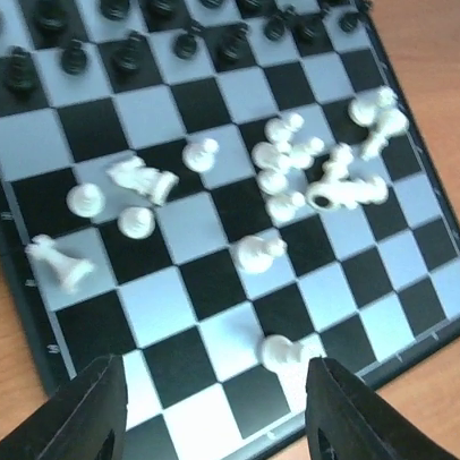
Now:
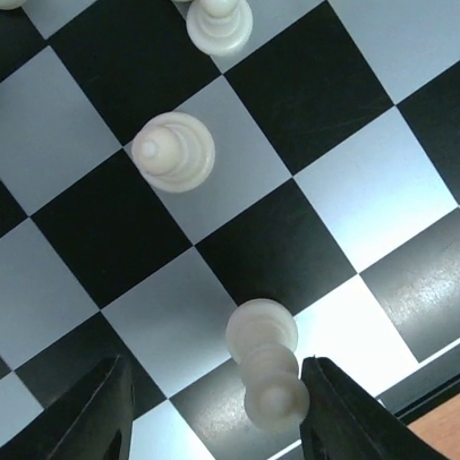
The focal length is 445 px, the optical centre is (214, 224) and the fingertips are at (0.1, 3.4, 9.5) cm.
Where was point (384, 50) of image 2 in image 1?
[336, 238]
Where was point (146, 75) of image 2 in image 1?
[245, 218]
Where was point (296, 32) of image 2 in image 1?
[306, 221]
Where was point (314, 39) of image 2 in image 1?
[312, 226]
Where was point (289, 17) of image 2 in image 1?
[305, 215]
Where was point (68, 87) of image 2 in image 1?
[211, 212]
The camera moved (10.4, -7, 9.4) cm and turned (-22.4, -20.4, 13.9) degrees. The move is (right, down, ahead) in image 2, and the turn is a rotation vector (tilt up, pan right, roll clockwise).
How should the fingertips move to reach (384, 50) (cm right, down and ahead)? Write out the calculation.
In image 1: (336, 238)
Lens distortion: small
Corrected for the turn = (336, 238) rotated by (22.4, 20.4, -13.9) degrees = (531, -23)
Parallax in x = 531 − 384 = 147 px
Pixels from centre = 531 − 214 = 317 px
Depth = (focal length × move right − pixels from centre × move ahead) ÷ parallax = (445 × 10.4 − 317 × 9.4) ÷ 147 = (4628 − 2979.8) ÷ 147 = 1648.2 ÷ 147 = 11.2 cm
Right of the camera = (x − centre x) × depth ÷ focal length = (384 − 214) × 11.2 ÷ 445 = 4.3 cm
Down from the camera = (y − centre y) × depth ÷ focal length = (50 − 224) × 11.2 ÷ 445 = -4.4 cm
Offset = (right, down, depth) − fingertips = (4.3, -4.4, 11.2) − (0.1, 3.4, 9.5) = (4.2, -7.8, 1.7) cm
Between the fingers? no
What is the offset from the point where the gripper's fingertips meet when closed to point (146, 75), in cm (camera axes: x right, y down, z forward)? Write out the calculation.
In image 1: (245, 218)
Lens distortion: small
Corrected for the turn = (245, 218) rotated by (22.4, 20.4, -13.9) degrees = (401, -8)
Parallax in x = 401 − 146 = 255 px
Pixels from centre = 401 − 214 = 187 px
Depth = (focal length × move right − pixels from centre × move ahead) ÷ parallax = (445 × 10.4 − 187 × 9.4) ÷ 255 = (4628 − 1757.8) ÷ 255 = 2870.2 ÷ 255 = 11.3 cm
Right of the camera = (x − centre x) × depth ÷ focal length = (146 − 214) × 11.3 ÷ 445 = -1.7 cm
Down from the camera = (y − centre y) × depth ÷ focal length = (75 − 224) × 11.3 ÷ 445 = -3.8 cm
Offset = (right, down, depth) − fingertips = (-1.7, -3.8, 11.3) − (0.1, 3.4, 9.5) = (-1.8, -7.2, 1.8) cm
Between the fingers? no
